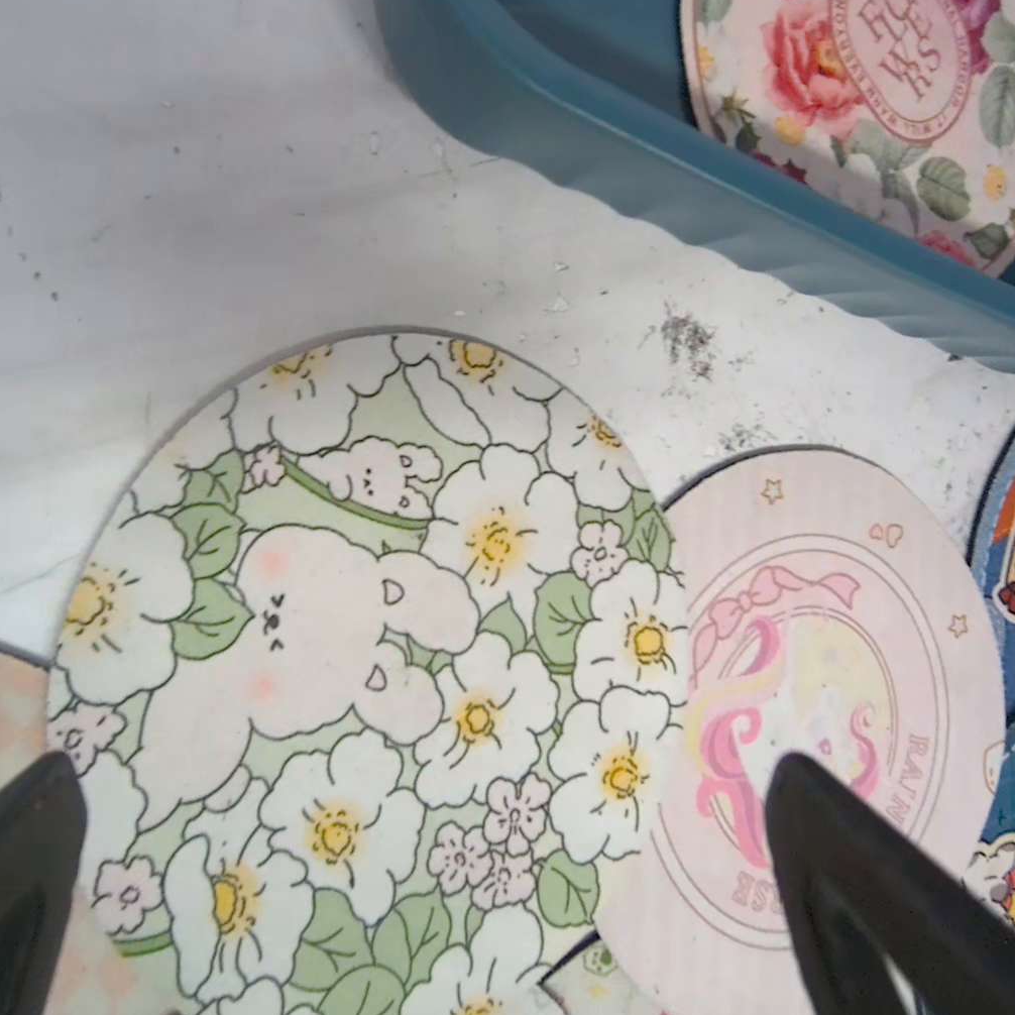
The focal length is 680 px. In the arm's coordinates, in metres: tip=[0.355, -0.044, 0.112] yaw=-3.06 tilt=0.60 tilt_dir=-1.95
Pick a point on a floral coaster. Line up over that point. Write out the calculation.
Floral coaster: at (365, 699)
Spot straight below the gripper: (339, 630)
Error right in the image ≈ 0.008 m
Error up in the image ≈ -0.019 m
Image right, in the arm's axes = (cos(yaw), sin(yaw)) = (cos(-3.06), sin(-3.06)) = (-0.997, -0.082)
Image up, in the arm's axes = (-sin(yaw), cos(yaw)) = (0.082, -0.997)
Move = error right × image right + error up × image up = 0.008 × (-0.997, -0.082) + (-0.019) × (0.082, -0.997) = (-0.010, 0.018) m
New position = tip + move = (0.355, -0.044) + (-0.010, 0.018) = (0.345, -0.026) m
Distance to move = √((-0.010)² + 0.018²) = 0.021 m
Lined up before moving (within 0.02 m)? 0.021 ≥ 0.02, so no
